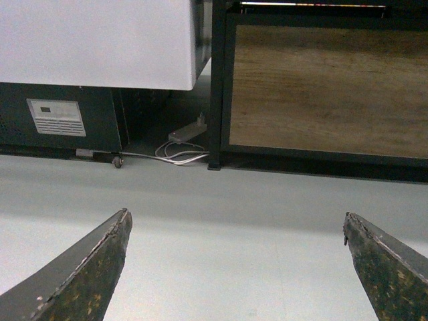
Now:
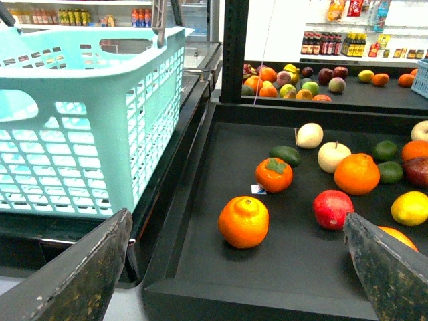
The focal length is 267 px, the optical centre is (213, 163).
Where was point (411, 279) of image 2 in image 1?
on the gripper
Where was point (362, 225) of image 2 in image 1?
on the gripper
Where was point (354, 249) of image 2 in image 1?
on the gripper
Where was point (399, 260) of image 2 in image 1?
on the gripper
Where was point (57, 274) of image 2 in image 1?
on the gripper
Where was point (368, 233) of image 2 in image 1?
on the gripper
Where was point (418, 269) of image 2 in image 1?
on the gripper
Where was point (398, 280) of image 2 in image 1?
on the gripper
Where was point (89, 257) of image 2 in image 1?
on the gripper
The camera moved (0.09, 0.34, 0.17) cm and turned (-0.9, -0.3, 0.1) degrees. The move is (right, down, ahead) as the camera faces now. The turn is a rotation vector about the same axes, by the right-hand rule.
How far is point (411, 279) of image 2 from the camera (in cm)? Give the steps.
Same point in image 1: it moves with the camera, so can't triangulate
Depth ≈ 7.0 cm
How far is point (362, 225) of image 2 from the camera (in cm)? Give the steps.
Same point in image 1: it moves with the camera, so can't triangulate
Depth ≈ 9.0 cm
